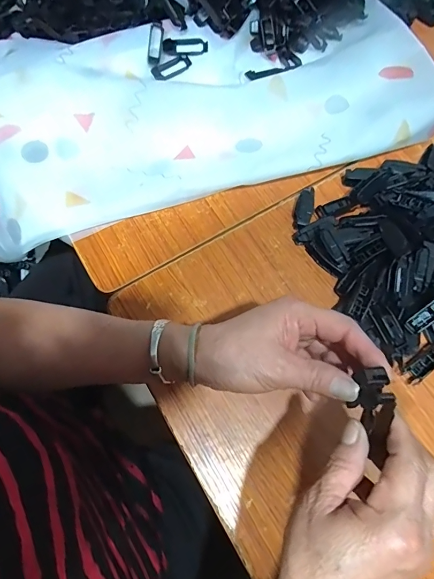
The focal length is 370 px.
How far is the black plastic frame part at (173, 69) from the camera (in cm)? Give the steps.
Edges: (153, 76), (190, 59)
Physical size ~ 5.2 cm
Size in pixels = sqrt((190 - 153)**2 + (76 - 59)**2) = 41 px
Depth = focal length * physical size / size in pixels = 370 * 5.2 / 41 = 46.9 cm
